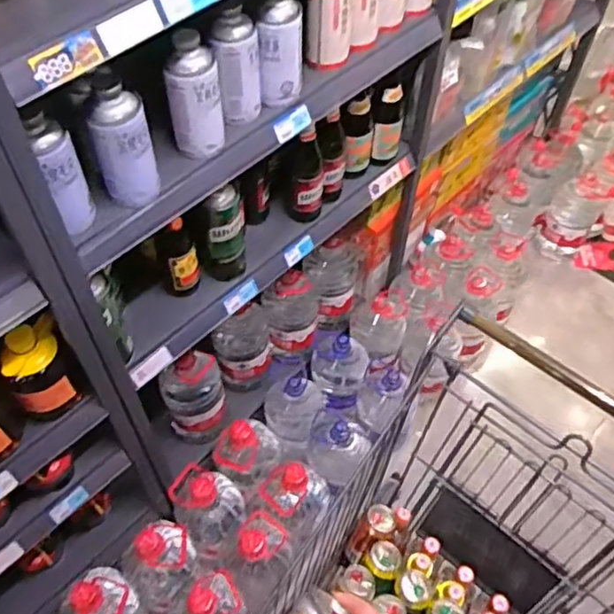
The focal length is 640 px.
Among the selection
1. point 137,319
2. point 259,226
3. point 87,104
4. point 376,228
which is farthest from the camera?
point 376,228

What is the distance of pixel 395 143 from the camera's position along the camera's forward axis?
143.3 centimetres

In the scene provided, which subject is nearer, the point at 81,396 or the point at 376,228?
the point at 81,396

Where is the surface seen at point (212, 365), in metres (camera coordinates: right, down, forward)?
(-0.224, 0.137, 1.494)

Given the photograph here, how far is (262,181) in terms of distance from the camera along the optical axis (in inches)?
49.88

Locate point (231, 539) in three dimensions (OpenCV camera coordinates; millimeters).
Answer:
(-170, 518, 1432)

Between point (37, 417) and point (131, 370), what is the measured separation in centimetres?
18.6

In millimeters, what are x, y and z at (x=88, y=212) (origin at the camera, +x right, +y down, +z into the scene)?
(-306, -133, 879)

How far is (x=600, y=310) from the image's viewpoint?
2.10 metres

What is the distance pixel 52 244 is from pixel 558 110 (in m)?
1.90

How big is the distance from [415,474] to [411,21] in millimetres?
833

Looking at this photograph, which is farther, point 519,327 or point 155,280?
point 519,327

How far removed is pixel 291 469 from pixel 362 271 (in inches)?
23.92

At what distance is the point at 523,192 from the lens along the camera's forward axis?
6.389ft

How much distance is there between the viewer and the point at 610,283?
2.11m

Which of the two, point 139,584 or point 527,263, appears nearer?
point 139,584

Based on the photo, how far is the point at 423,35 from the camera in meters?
1.22

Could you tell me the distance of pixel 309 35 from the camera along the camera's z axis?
1.06 m

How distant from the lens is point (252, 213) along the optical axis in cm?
131.4

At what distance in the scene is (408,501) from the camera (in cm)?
118.5

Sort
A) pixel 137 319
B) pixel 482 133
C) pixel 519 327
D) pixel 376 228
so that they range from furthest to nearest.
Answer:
pixel 519 327, pixel 482 133, pixel 376 228, pixel 137 319

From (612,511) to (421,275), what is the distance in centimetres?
91.6

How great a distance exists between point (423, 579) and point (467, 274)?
3.065 ft
